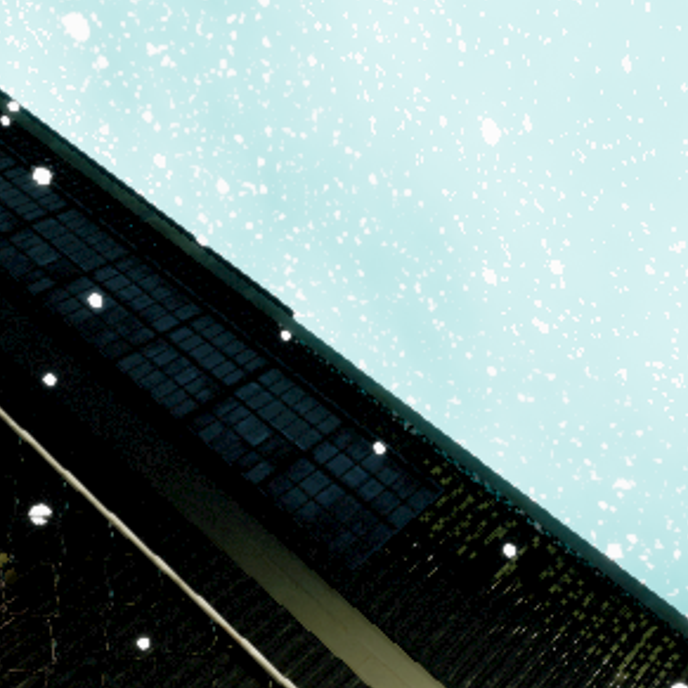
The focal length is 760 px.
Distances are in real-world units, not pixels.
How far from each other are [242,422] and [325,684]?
10.8 feet

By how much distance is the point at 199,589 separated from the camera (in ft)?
22.8

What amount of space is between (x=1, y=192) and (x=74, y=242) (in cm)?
142

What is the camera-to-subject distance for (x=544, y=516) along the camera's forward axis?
767 centimetres

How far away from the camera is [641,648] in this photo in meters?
6.75

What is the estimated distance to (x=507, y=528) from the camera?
7.70m

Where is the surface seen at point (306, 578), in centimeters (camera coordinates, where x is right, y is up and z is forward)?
(-37, -228, 710)

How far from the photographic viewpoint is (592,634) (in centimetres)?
683

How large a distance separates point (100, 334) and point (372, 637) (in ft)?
16.5

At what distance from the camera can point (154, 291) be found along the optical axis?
10150 millimetres

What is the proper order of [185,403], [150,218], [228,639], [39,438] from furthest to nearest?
[150,218], [185,403], [39,438], [228,639]

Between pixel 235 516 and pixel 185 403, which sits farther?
pixel 185 403

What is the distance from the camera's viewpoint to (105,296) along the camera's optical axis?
10.00 m

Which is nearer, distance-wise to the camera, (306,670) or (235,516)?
(306,670)

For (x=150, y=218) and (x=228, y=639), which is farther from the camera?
(x=150, y=218)

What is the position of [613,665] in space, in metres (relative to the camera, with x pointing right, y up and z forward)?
(2.59, -3.07, 6.61)

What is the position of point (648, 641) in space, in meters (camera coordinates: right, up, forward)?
(3.02, -2.92, 6.81)

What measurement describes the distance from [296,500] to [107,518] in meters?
6.55

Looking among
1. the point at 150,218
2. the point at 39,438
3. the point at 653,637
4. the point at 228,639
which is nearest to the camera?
the point at 228,639

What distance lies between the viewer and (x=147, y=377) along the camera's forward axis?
29.8 ft

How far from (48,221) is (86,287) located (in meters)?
1.42

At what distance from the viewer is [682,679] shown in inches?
257

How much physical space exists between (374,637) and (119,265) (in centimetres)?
607
